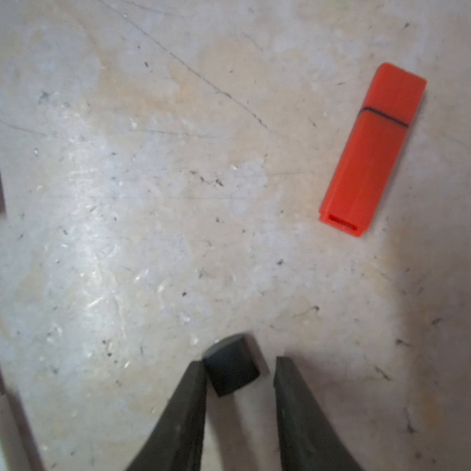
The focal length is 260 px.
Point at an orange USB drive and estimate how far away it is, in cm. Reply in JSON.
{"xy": [396, 89], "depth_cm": 9.3}
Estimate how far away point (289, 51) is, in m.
0.100
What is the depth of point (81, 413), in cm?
10.2
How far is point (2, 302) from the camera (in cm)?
10.3
